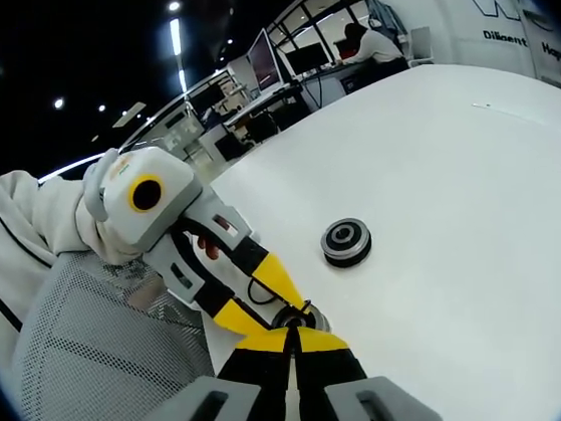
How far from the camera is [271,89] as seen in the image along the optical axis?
0.757m

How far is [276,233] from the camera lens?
25.2cm

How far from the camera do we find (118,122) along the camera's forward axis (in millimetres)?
3564

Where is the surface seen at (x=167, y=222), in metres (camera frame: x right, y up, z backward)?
(-0.090, -0.008, -0.153)

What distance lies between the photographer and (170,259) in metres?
0.148

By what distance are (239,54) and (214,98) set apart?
7.006 ft

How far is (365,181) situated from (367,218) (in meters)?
0.065

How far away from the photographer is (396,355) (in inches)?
3.71

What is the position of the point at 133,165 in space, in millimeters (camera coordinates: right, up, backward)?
(-97, 32, -115)

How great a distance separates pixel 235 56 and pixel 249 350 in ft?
18.497

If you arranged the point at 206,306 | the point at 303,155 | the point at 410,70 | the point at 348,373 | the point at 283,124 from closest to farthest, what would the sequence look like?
the point at 348,373 → the point at 206,306 → the point at 303,155 → the point at 410,70 → the point at 283,124

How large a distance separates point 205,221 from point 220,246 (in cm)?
2.5

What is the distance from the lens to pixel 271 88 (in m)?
0.751

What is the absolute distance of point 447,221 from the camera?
143 millimetres

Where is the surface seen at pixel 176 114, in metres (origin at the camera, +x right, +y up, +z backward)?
(-2.507, 2.375, -4.336)

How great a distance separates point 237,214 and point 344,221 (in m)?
0.092

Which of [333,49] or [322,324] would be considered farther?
[333,49]

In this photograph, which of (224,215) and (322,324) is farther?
(224,215)

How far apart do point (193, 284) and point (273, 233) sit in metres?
0.133

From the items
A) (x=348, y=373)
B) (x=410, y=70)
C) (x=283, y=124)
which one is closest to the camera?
(x=348, y=373)

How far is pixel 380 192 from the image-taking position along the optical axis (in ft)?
0.699

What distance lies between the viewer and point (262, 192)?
358 millimetres

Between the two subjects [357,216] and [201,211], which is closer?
[201,211]
